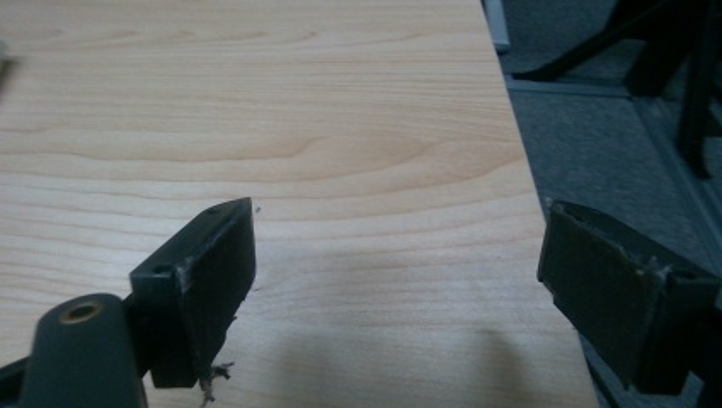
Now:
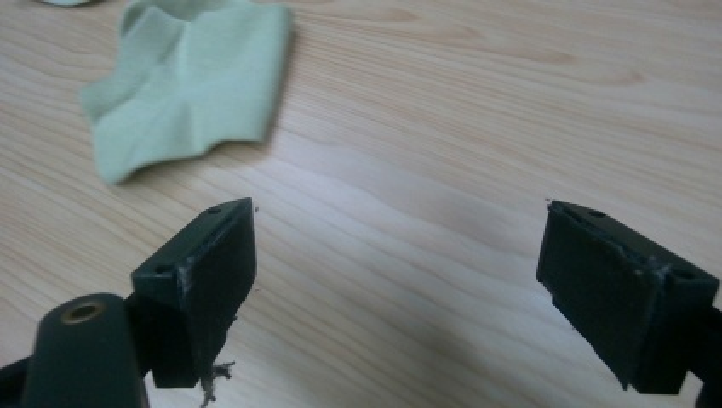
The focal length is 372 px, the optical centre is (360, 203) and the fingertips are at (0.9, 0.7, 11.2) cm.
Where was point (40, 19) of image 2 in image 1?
out of view
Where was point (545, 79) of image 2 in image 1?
[243, 48]
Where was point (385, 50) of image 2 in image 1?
[106, 57]
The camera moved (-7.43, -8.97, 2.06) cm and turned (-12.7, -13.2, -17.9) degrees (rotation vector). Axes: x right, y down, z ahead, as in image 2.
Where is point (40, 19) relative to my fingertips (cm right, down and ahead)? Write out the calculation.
Match in image 1: out of view, so can't triangulate
Depth by eye: about 22.4 cm
Right of the camera: about -19.5 cm
Down from the camera: about -11.2 cm
Offset = (right, down, depth) - fingertips = (-19.5, -11.2, 22.4) - (0.9, 0.7, 11.2) = (-20.4, -11.9, 11.2) cm
Would closing now pinch that exact spot? no
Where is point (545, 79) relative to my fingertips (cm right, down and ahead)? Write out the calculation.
Match in image 1: (243, 48)
Lens distortion: small
Without the rotation = (243, 48) rotated by (12.7, 13.2, 17.9) degrees = (393, -72)
Disparity in x = 393 - 545 = -152 px
Pixels from centre = 393 - 360 = 33 px
Depth = (focal length * move right - pixels from centre * move ahead) / disparity = (372 * (-7.43) - 33 * 2.06) / (-152) = (-2763.96 - 67.98) / (-152) = -2831.94 / (-152) = 18.6 cm
Right of the camera: about 9.4 cm
Down from the camera: about -6.3 cm
Offset = (right, down, depth) - fingertips = (9.4, -6.3, 18.6) - (0.9, 0.7, 11.2) = (8.5, -7.0, 7.4) cm
Would closing now pinch that exact spot? no
